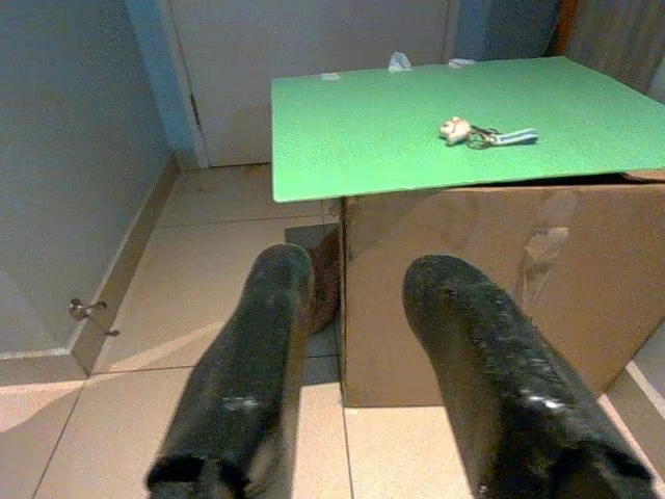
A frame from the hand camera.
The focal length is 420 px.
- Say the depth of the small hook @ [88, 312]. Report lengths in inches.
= 36.4
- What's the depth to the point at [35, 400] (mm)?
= 866
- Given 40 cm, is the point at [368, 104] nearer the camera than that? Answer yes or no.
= no
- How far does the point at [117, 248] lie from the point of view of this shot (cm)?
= 105.4
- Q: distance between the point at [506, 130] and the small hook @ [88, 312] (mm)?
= 903
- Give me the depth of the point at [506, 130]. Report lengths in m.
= 0.569
